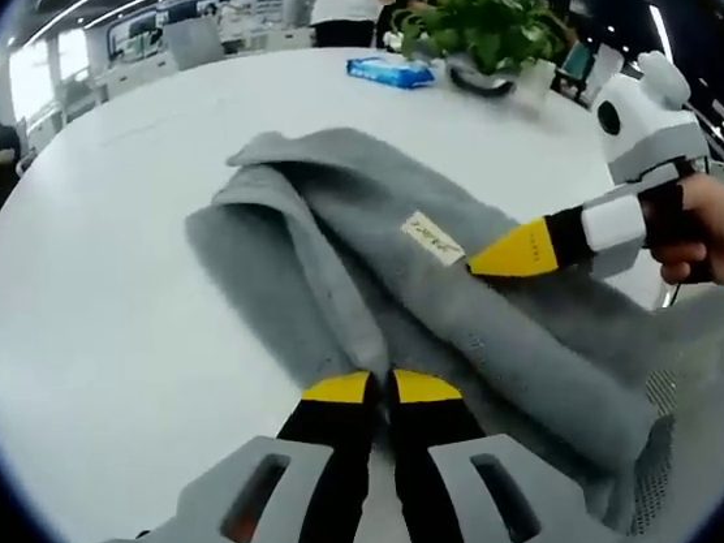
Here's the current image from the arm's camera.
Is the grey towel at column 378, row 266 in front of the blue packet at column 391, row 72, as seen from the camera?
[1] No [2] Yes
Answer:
2
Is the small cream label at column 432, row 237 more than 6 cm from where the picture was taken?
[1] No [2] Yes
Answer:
2
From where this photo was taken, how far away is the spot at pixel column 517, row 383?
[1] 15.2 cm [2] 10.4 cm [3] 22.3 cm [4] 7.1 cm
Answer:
2
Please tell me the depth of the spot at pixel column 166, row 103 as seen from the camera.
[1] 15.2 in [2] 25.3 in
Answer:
1
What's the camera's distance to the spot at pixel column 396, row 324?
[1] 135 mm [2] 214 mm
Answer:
1
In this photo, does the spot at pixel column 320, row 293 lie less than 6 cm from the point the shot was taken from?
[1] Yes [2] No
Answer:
2
